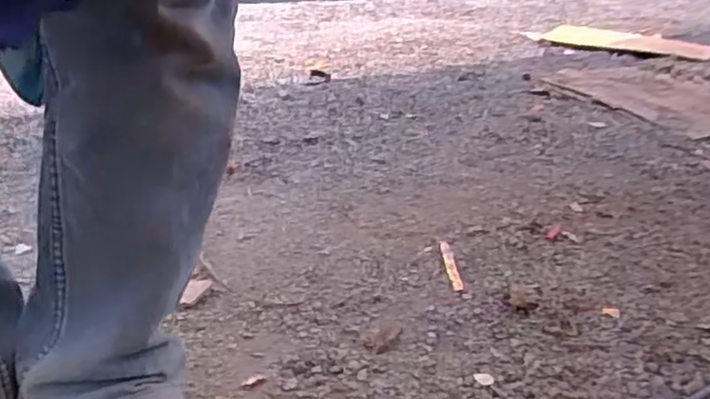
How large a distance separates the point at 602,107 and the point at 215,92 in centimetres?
119.7

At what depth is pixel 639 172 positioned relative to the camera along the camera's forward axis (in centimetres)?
116.8

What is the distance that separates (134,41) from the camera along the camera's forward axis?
42.5 centimetres

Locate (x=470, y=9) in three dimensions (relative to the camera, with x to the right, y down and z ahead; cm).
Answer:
(42.6, -70.5, 260.7)

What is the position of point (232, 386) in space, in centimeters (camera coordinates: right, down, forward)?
(-12.0, 18.4, 66.2)

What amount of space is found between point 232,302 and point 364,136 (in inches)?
23.33

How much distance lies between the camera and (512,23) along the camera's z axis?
241.4 centimetres

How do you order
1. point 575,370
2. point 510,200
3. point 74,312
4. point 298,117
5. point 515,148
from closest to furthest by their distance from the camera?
point 74,312 < point 575,370 < point 510,200 < point 515,148 < point 298,117

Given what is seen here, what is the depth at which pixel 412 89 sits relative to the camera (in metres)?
1.63

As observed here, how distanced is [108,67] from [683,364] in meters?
0.64

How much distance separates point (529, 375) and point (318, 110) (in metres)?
0.87

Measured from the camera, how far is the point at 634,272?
2.933ft

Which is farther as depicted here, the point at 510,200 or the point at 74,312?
the point at 510,200

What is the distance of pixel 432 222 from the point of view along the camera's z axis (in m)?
1.01

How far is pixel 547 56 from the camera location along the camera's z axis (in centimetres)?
192.0

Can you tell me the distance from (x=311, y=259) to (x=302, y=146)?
398 millimetres

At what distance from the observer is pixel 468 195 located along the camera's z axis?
1.12m

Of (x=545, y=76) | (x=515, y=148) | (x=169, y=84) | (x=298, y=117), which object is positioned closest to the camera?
(x=169, y=84)

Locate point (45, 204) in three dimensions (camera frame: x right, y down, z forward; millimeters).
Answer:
(-227, 4, 489)

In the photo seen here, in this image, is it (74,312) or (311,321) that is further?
(311,321)

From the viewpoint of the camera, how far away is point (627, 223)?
1046 millimetres

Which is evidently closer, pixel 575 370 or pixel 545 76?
pixel 575 370

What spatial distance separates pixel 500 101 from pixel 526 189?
48.1 centimetres
